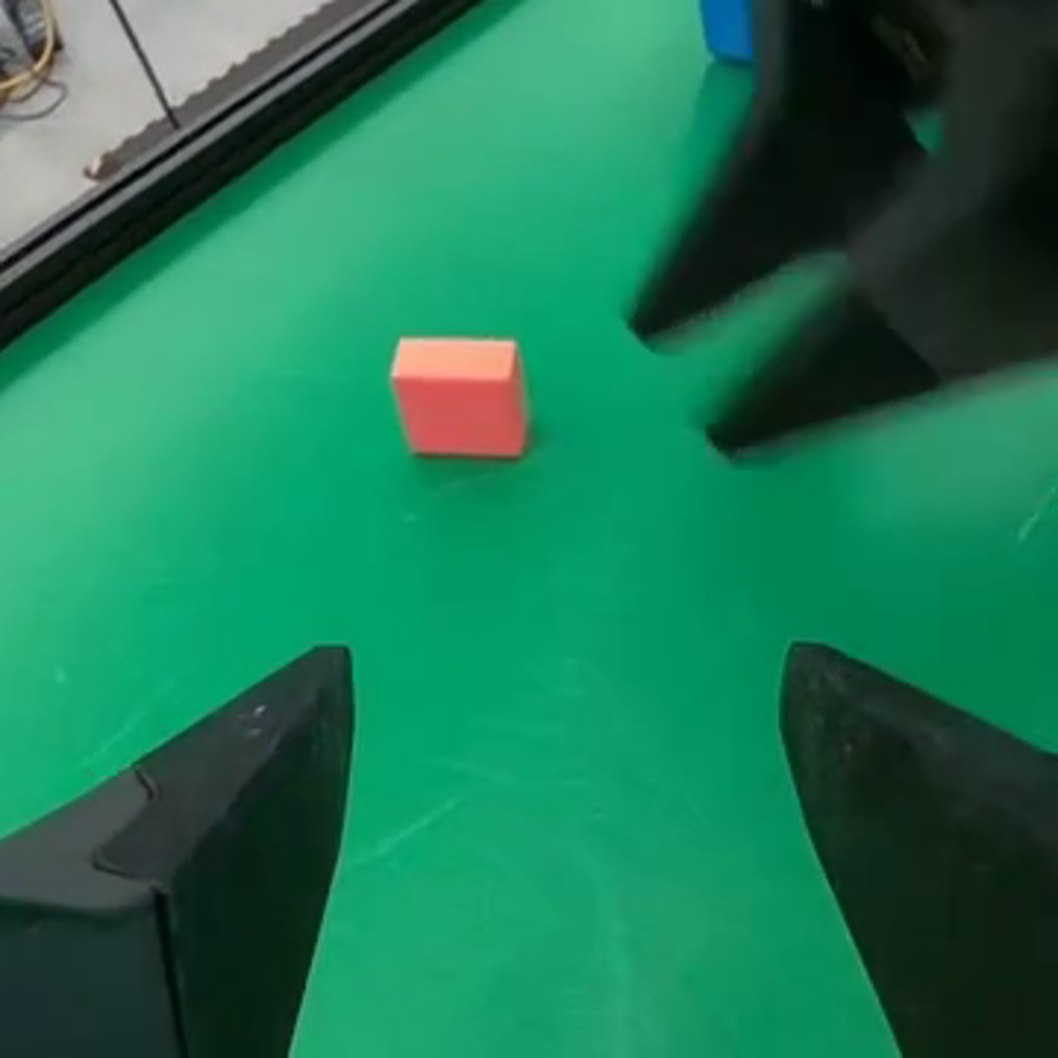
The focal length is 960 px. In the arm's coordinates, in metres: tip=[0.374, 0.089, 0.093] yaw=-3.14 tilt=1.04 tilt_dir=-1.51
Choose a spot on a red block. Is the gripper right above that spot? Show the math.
Red block: at (459, 395)
Spot straight below the gripper: (579, 955)
Gap right in the picture ≈ -0.022 m
Gap up in the picture ≈ 0.130 m
Picture right, in the arm's axes = (cos(yaw), sin(yaw)) = (cos(-3.14), sin(-3.14)) = (-1.000, -0.002)
Picture up, in the arm's axes = (-sin(yaw), cos(yaw)) = (0.002, -1.000)
Move = gap right * picture right + gap up * picture up = -0.022 * (-1.000, -0.002) + 0.130 * (0.002, -1.000) = (0.022, -0.130) m
Target = tip + move = (0.374, 0.089) + (0.022, -0.130) = (0.396, -0.041) m
Length of the move = sqrt(0.022^2 + (-0.130)^2) = 0.132 m
Lined up (within 0.02 m)? 0.132 >= 0.02, so no
